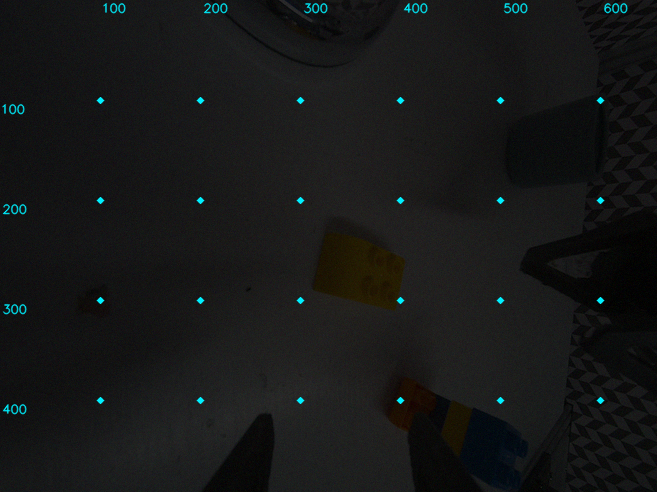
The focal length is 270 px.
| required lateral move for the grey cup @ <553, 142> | right |
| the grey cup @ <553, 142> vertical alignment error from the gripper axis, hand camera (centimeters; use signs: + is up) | 6 |
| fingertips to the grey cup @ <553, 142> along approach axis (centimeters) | 24 |
